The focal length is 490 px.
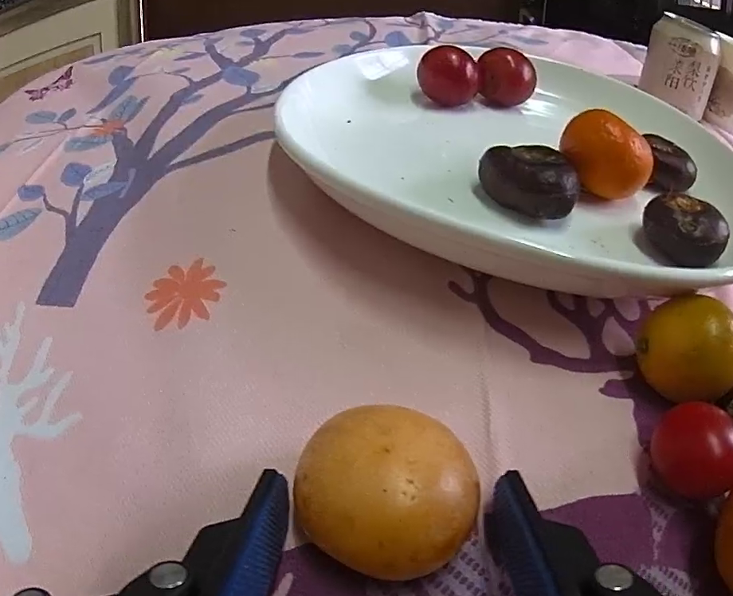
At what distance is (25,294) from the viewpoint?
17.9 cm

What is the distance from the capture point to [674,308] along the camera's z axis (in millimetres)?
134

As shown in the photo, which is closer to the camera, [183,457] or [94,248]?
[183,457]

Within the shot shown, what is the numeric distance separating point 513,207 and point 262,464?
0.138 metres

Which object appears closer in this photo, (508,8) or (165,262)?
(165,262)

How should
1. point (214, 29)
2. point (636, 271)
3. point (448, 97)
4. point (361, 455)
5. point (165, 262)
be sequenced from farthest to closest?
point (214, 29), point (448, 97), point (165, 262), point (636, 271), point (361, 455)

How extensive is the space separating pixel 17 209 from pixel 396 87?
0.241 metres

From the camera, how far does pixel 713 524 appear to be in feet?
0.359

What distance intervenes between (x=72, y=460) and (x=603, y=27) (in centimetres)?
282.5

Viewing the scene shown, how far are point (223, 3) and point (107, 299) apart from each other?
3.282 ft

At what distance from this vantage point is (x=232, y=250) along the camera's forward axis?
19.2 centimetres

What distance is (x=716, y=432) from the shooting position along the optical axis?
10.5cm

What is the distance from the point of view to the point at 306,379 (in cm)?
14.9

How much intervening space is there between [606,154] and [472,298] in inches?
3.86

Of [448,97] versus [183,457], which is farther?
[448,97]

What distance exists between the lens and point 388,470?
98mm

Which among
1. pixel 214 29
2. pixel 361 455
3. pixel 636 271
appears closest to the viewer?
pixel 361 455

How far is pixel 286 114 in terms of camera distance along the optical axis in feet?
0.684

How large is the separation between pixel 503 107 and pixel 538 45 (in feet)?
0.706

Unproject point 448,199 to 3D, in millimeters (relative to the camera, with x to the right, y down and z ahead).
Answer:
(35, -43, 207)

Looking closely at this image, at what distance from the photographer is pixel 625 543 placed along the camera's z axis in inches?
4.28

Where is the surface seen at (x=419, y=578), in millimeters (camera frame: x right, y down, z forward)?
(13, 69, 106)

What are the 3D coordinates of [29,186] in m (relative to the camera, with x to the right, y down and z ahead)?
(-0.209, -0.076, 0.247)
